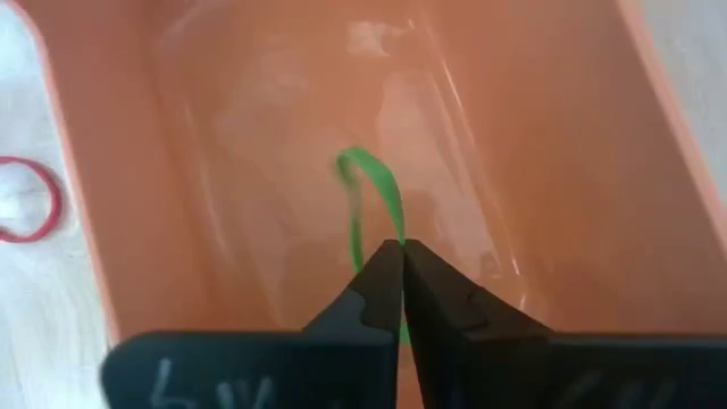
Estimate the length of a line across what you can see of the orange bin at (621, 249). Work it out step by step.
True span ≈ 15.4 cm
Opposite edges: (70, 169), (701, 162)
Span in the image = √((701 - 70)² + (169 - 162)²) = 631 px
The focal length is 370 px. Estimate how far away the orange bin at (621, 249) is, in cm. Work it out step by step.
Distance = focal length · true span / span in the image = 370 · 15.4 / 631 = 9.0 cm
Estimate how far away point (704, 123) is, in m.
0.137
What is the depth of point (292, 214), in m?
0.149
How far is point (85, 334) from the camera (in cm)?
15.7
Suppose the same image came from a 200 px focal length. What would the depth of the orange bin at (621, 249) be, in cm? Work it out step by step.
Distance = focal length · true span / span in the image = 200 · 15.4 / 631 = 4.9 cm
